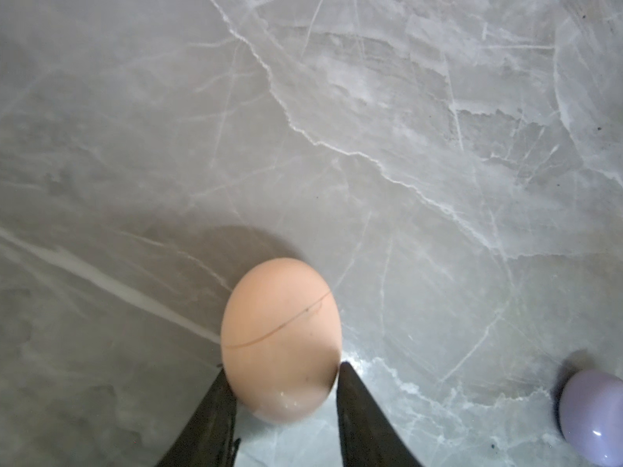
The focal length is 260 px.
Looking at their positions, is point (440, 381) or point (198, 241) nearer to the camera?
point (198, 241)

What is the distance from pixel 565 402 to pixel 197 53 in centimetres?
26.6

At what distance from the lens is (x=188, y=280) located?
0.319 feet

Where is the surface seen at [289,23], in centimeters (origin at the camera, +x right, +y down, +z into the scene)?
(-1.0, -8.8, 11.6)

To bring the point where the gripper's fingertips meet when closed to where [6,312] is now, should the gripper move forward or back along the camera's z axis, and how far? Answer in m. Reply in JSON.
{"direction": "back", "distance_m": 0.020}

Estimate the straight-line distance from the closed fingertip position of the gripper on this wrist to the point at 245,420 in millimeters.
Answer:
29

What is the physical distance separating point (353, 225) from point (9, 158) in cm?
13.0

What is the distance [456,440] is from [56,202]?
210 millimetres

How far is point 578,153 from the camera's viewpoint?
0.648 ft

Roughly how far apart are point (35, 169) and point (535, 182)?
25.2 cm

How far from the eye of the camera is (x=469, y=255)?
0.155m

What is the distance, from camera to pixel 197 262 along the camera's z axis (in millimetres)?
99

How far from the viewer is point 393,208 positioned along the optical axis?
0.136 m

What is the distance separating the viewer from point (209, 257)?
0.100 metres

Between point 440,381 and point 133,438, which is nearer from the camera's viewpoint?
point 133,438

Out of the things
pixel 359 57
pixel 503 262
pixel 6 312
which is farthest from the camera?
pixel 503 262

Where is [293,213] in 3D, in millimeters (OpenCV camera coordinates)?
(-8, -8, 115)

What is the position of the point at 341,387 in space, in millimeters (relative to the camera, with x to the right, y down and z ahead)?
(10, 51, 94)

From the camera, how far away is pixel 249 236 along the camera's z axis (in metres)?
0.107

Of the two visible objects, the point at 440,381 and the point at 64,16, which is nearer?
the point at 64,16

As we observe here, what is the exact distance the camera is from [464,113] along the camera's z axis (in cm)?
15.7

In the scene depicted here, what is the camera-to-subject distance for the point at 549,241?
183 millimetres

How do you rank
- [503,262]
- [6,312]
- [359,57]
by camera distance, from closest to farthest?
[6,312]
[359,57]
[503,262]

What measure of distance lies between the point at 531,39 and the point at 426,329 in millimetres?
185

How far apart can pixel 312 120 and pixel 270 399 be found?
0.105m

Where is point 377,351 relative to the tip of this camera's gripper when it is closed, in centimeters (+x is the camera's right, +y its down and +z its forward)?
(4.0, 0.3, 3.5)

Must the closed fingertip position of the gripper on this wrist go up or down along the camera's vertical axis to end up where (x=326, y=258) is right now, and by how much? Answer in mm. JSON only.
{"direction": "up", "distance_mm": 39}
